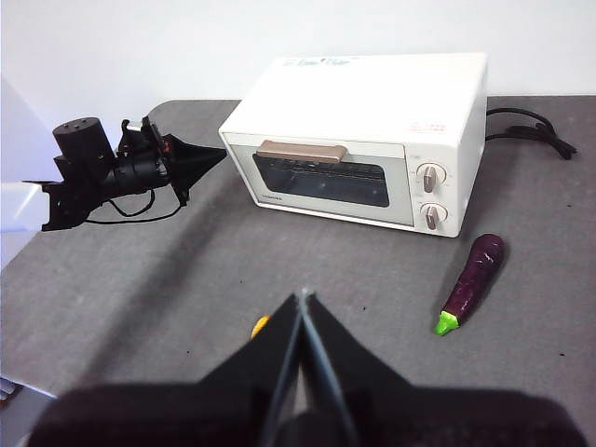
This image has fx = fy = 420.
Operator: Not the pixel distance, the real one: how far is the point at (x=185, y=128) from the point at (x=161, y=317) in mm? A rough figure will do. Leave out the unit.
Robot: 551
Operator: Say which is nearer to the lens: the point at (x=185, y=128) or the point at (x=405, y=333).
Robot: point at (x=405, y=333)
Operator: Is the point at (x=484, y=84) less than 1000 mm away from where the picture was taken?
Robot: Yes
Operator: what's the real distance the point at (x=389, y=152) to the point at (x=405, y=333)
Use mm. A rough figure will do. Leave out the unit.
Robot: 246
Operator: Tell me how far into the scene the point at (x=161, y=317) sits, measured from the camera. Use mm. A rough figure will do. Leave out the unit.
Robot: 693
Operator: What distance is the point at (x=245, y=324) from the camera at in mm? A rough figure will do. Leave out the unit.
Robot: 644
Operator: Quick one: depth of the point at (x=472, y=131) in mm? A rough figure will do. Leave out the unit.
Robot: 579
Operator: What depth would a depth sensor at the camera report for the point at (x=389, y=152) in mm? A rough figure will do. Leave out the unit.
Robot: 545
